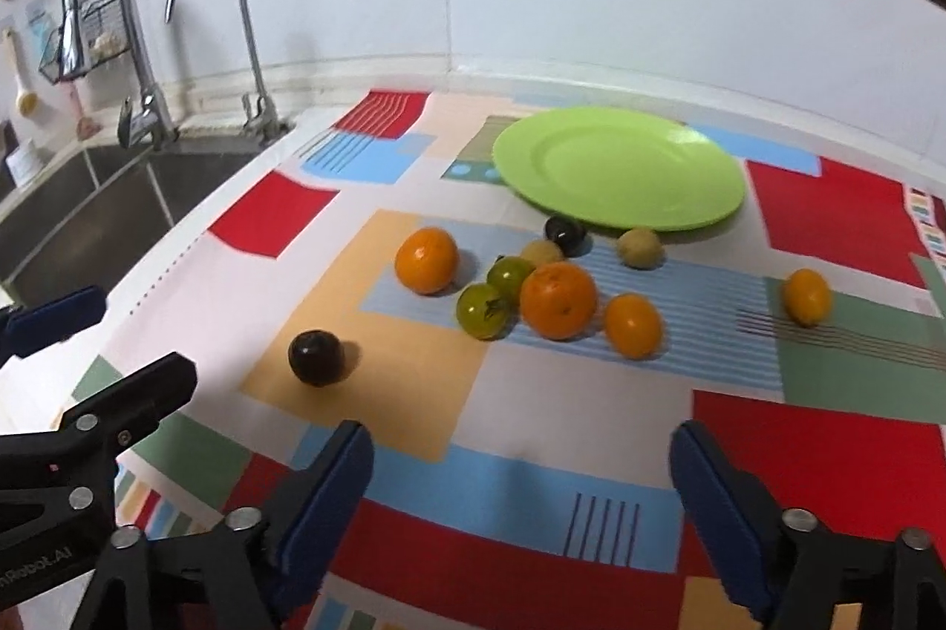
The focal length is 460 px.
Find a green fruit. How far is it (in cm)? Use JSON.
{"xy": [483, 312], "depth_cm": 23.8}
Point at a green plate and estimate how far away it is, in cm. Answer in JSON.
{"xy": [607, 168], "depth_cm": 38.5}
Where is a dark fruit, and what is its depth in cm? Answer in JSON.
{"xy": [314, 352], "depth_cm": 21.6}
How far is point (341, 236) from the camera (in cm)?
31.9
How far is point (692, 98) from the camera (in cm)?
42.9
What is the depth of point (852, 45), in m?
0.331
